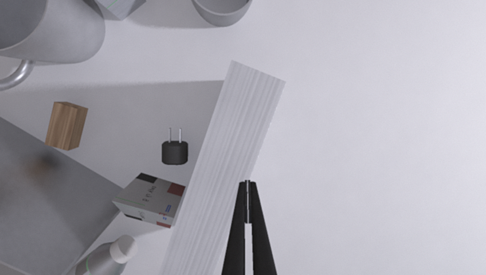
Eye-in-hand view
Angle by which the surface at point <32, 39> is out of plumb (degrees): 1
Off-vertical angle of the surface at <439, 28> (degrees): 90
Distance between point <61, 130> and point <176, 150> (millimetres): 128
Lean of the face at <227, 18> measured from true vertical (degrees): 1
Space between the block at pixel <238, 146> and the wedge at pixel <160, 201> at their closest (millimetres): 3
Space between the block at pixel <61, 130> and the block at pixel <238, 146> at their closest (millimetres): 142
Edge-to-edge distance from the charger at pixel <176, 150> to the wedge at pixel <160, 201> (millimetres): 28
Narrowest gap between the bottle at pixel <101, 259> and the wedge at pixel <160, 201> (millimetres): 20
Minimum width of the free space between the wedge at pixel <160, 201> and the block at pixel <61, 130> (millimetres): 79
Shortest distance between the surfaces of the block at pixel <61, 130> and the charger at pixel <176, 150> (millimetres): 96
